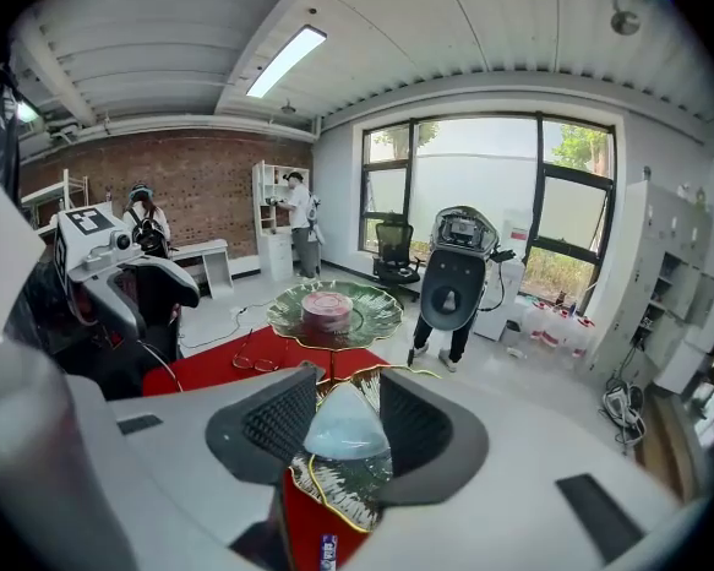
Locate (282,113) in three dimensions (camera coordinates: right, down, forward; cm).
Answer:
(-128.7, -300.5, 233.7)

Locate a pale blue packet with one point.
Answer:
(344, 431)

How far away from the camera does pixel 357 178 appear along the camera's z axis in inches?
119.05

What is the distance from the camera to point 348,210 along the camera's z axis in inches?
126.01

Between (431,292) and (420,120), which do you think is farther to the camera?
(420,120)

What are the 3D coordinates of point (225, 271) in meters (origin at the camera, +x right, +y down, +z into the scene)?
(-1.993, -0.199, 2.444)

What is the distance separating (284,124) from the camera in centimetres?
272.2

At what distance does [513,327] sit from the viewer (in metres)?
1.712

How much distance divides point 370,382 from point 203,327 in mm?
2336

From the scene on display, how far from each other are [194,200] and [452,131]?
3.972 m

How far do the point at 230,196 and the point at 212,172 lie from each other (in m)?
0.514

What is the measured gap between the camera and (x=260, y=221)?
9.292ft

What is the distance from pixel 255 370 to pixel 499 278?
2030 millimetres

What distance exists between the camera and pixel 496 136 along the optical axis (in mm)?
1606

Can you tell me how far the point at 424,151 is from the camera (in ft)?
7.559

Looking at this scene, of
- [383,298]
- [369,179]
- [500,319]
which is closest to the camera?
[383,298]

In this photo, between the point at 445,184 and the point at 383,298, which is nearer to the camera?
the point at 383,298

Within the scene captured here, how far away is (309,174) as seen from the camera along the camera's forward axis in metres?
3.403
